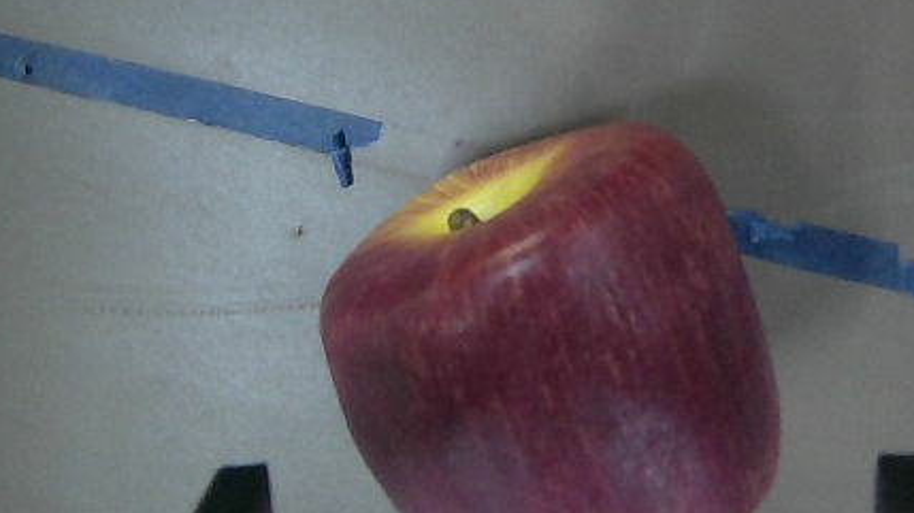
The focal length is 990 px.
the apple separation from fingertips (centimetres) = 3.3
